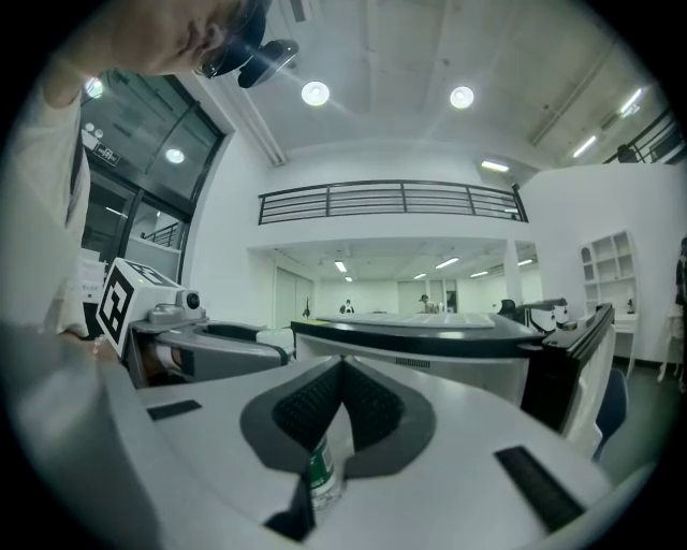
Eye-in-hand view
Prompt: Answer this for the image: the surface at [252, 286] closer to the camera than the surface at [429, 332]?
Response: no

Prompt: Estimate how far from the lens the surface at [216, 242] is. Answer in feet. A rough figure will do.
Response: It's about 7ft away.

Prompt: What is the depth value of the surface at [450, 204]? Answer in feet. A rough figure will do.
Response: I'd estimate 9ft.

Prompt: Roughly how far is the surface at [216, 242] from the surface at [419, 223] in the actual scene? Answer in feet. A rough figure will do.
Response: I'd say 12ft.

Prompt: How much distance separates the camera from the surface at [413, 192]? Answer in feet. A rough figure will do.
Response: 10ft, roughly.

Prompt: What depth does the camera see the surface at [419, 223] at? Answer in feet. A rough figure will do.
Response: It's roughly 9ft from the lens.

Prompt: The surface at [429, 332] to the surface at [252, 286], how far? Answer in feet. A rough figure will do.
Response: Roughly 12ft in a straight line.

